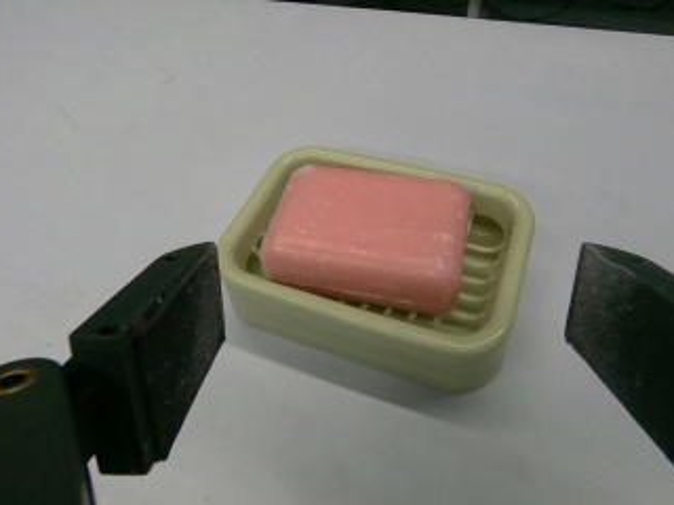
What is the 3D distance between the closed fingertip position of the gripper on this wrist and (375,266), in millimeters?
54

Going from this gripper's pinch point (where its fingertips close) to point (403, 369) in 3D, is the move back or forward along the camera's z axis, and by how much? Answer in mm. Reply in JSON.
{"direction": "forward", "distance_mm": 65}

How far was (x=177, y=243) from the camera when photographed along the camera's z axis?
0.786ft

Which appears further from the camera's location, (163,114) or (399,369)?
(163,114)

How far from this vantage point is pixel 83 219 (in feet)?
0.845

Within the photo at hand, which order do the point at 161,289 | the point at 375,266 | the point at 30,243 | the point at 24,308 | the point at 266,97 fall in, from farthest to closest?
the point at 266,97 > the point at 30,243 > the point at 24,308 > the point at 375,266 > the point at 161,289

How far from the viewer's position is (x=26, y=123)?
31.8 centimetres

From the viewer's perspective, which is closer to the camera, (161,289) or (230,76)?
(161,289)

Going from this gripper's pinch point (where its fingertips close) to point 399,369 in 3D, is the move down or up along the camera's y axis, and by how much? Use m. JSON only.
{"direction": "down", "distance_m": 0.039}

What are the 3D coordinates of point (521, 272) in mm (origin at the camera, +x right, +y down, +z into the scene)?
(69, 8, 169)

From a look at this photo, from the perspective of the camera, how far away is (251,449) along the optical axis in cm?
17.4

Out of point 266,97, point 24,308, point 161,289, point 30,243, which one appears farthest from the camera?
point 266,97

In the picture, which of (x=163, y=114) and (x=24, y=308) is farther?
(x=163, y=114)

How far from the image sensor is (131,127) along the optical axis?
0.992 feet

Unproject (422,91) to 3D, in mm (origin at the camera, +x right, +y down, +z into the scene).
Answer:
(55, -104, 292)

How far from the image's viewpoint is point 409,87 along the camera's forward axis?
11.68 inches

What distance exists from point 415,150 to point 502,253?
0.326 ft

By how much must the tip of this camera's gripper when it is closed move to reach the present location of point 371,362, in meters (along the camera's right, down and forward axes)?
(0.000, 0.038, 0.071)

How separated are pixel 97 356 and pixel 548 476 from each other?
0.506 feet

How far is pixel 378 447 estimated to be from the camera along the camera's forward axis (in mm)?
169

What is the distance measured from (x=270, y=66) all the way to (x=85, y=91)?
0.439 feet

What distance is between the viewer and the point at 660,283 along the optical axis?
2.97 inches

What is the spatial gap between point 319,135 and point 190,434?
7.00 inches

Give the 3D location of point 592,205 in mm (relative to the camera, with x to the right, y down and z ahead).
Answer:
(129, -24, 224)

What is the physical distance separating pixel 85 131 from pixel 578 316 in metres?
0.315

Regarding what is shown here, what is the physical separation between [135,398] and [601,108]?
0.962ft

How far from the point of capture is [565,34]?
31.4cm
